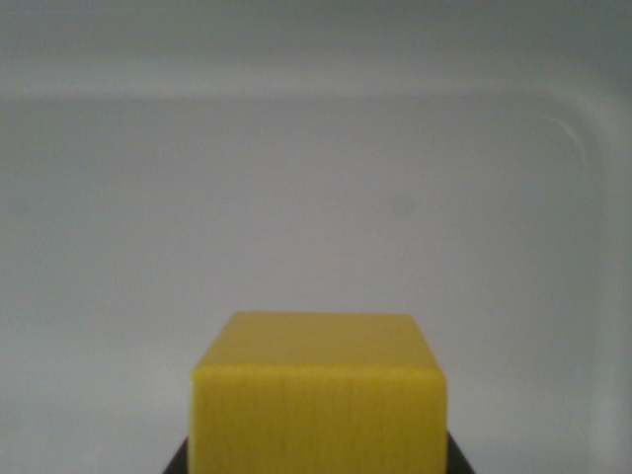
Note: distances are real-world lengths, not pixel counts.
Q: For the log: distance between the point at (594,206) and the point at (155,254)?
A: Approximately 27.2 centimetres
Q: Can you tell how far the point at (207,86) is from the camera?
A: Approximately 36.8 centimetres
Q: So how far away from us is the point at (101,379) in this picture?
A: Approximately 39.5 centimetres
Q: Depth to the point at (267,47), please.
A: Approximately 36.3 centimetres
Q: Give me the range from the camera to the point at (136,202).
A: Approximately 37.9 centimetres
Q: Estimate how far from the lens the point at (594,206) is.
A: Approximately 36.7 centimetres
